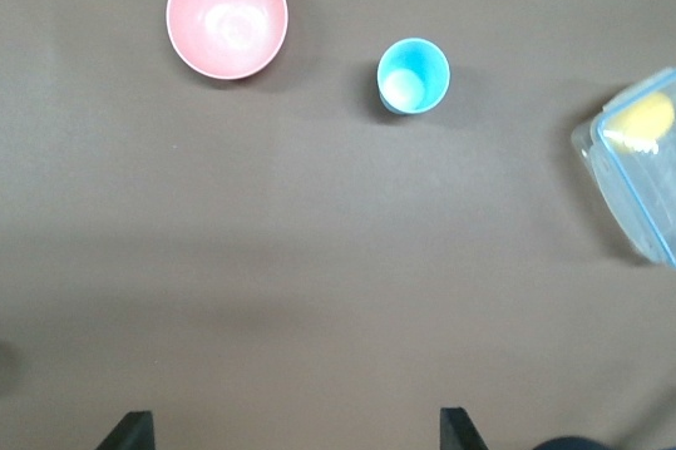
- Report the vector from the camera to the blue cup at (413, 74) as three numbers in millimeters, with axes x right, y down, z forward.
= (98, -197, 580)
